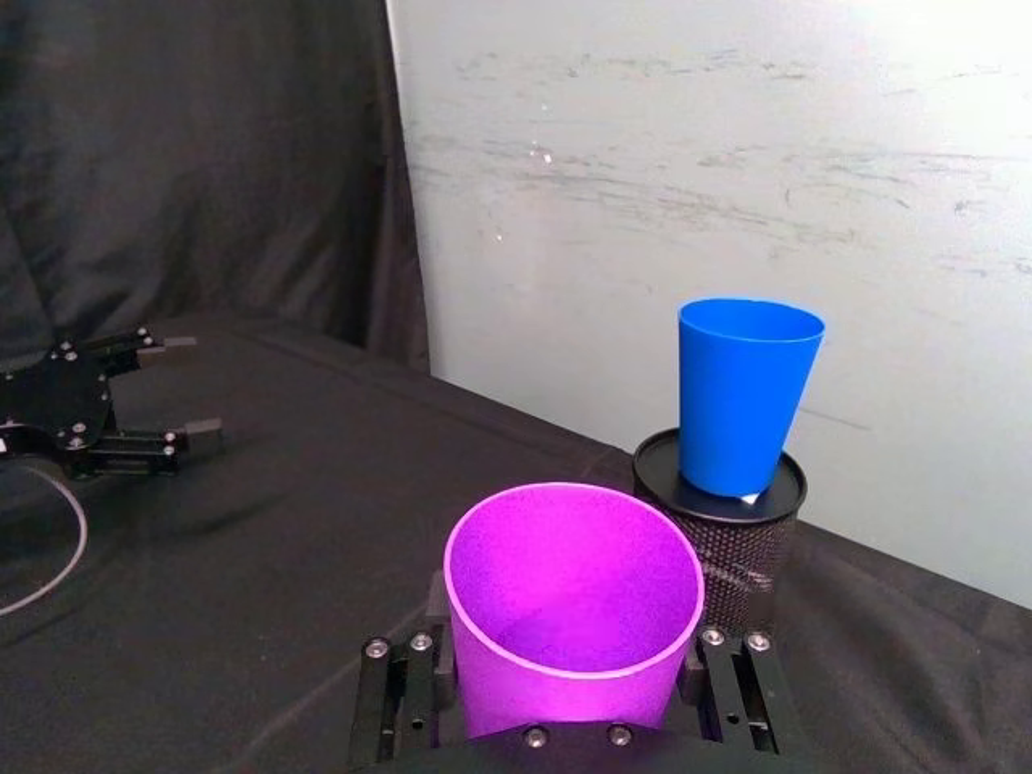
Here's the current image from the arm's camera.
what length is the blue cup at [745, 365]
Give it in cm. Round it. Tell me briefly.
Somewhere around 10 cm.
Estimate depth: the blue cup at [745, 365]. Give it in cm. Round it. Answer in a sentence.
I'd estimate 27 cm.
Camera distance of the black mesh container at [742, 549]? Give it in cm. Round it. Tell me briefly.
Somewhere near 29 cm.
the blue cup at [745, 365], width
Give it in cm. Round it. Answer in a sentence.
I'd put it at 5 cm.
